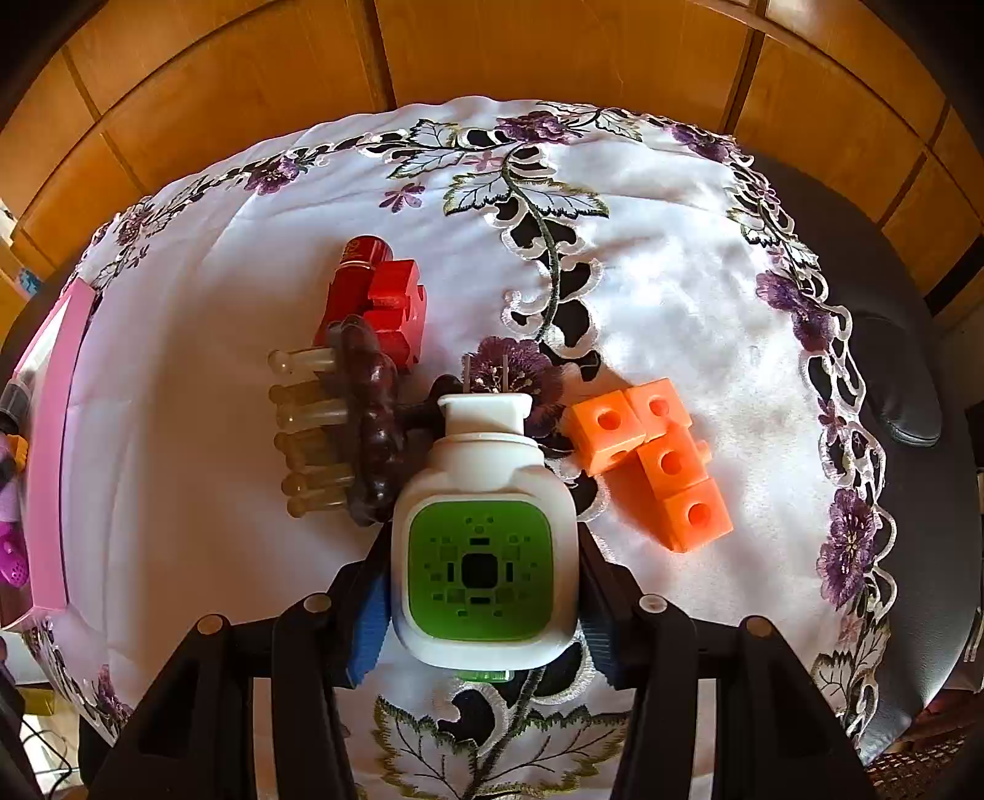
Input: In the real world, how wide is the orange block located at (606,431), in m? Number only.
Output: 0.023
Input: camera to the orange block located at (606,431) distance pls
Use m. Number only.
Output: 0.119
